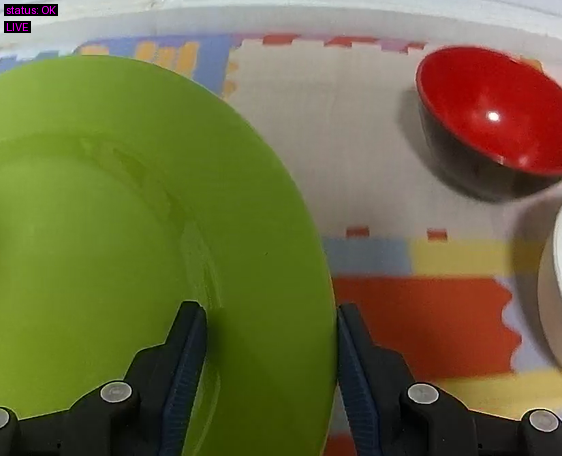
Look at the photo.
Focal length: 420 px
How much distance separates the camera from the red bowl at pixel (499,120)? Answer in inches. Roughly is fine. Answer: 11 inches
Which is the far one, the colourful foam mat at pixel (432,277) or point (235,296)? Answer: the colourful foam mat at pixel (432,277)
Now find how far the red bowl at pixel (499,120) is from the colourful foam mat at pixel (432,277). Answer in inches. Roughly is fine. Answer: 5 inches
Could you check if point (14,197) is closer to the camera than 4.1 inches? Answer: no
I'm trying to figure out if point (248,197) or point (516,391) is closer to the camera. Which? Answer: point (248,197)
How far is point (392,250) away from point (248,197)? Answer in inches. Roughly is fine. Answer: 5 inches
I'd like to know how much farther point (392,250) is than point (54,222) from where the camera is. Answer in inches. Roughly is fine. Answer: 4 inches
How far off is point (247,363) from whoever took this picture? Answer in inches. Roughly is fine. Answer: 4 inches
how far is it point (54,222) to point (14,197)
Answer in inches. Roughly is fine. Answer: 1 inch
